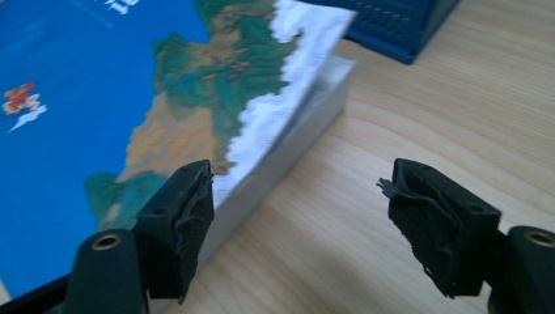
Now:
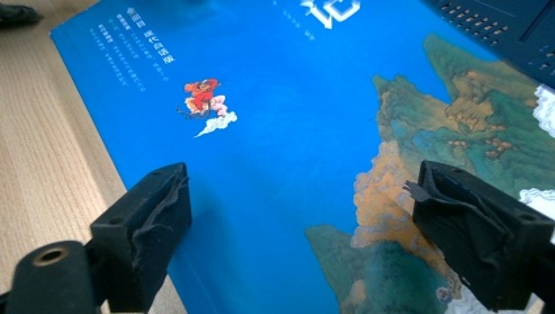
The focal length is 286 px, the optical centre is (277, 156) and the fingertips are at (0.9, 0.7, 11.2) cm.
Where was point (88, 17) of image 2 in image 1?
out of view
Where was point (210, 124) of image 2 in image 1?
[21, 120]
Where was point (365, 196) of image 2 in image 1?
[137, 144]
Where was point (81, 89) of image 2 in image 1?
out of view
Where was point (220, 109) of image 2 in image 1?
[33, 105]
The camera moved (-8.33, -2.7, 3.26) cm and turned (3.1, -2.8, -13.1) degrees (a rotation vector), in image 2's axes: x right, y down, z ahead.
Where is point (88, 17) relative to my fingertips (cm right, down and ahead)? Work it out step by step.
Match in image 1: out of view, so can't triangulate
Depth by eye: about 16.4 cm
Right of the camera: about -11.0 cm
Down from the camera: about -8.1 cm
Offset = (right, down, depth) - fingertips = (-11.0, -8.1, 16.4) - (0.9, 0.7, 11.2) = (-11.9, -8.8, 5.2) cm
Would the fingertips close on that exact spot? no
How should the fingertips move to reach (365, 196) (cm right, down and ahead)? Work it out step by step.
Match in image 1: (137, 144)
Lens distortion: small
With the camera's turn undone = (137, 144) rotated by (-3.1, 2.8, 13.1) degrees = (159, 130)
Parallax in x = 159 - 365 = -206 px
Pixels from centre = 159 - 277 = -118 px
Depth = (focal length * move right - pixels from centre * move ahead) / parallax = (286 * (-8.33) - (-118) * 3.26) / (-206) = (-2382.38 - (-384.68)) / (-206) = -1997.7 / (-206) = 9.7 cm
Right of the camera = (x - centre x) * depth / focal length = (365 - 277) * 9.7 / 286 = 3.0 cm
Down from the camera = (y - centre y) * depth / focal length = (196 - 156) * 9.7 / 286 = 1.4 cm
Offset = (right, down, depth) - fingertips = (3.0, 1.4, 9.7) - (0.9, 0.7, 11.2) = (2.1, 0.7, -1.5) cm
Would the fingertips close on that exact spot? maybe
